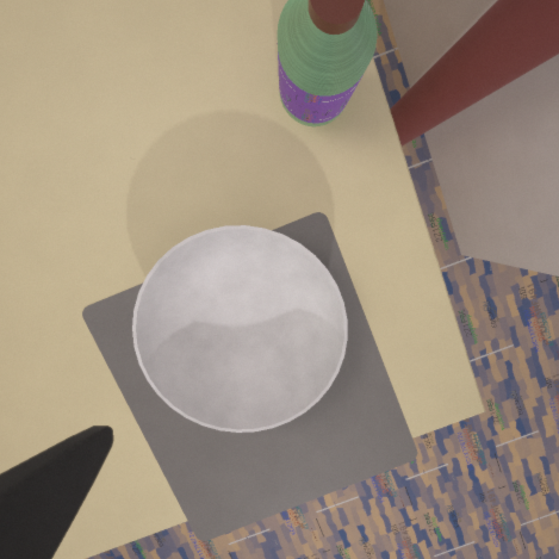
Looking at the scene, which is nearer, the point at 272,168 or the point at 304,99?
the point at 304,99

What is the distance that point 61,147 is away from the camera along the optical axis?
0.39m

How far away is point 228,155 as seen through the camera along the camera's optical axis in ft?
1.28

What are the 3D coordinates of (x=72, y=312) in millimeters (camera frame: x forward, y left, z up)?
(417, 206, -33)

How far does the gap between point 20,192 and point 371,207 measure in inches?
13.17

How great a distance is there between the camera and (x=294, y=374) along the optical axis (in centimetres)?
40.3

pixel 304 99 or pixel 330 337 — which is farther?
pixel 330 337

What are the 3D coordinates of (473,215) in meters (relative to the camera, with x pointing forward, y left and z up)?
(0.981, -0.479, 0.158)

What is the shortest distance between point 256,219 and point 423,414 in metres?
0.27

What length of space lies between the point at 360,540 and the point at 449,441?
0.44 meters

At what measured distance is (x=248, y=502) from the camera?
1.469ft

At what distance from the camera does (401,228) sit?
0.40 metres

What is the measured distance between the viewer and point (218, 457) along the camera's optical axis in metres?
0.44

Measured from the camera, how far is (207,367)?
0.41 meters

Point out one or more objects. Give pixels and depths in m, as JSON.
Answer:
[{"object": "bowl", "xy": [240, 328], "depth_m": 0.413}, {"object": "bottle", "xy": [324, 44], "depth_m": 0.242}]

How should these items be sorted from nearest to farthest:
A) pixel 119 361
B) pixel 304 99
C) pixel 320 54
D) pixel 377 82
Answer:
pixel 320 54, pixel 304 99, pixel 377 82, pixel 119 361

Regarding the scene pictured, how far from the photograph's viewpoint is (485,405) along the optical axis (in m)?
1.22

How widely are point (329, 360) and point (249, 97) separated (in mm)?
257
